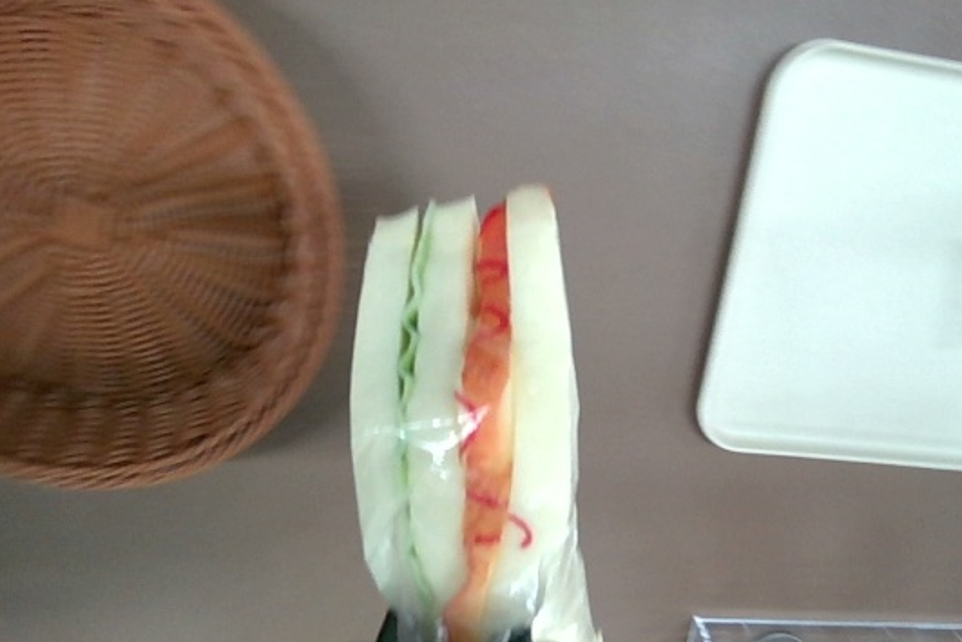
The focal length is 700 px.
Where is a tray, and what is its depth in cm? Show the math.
Pixel: (879, 251)
Edges: (912, 465), (947, 62)
Size in the image = √((947 − 912)² + (465 − 62)²) = 405 px
Physical size ≈ 27.5 cm
Depth = focal length × physical size / size in the image = 700 × 27.5 / 405 = 47.5 cm
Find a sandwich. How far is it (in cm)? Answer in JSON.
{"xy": [457, 430], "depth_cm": 13.5}
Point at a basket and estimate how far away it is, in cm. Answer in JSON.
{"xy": [118, 213], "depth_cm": 39.2}
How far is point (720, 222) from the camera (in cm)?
44.3
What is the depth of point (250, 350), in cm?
42.3
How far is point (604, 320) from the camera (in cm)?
45.8
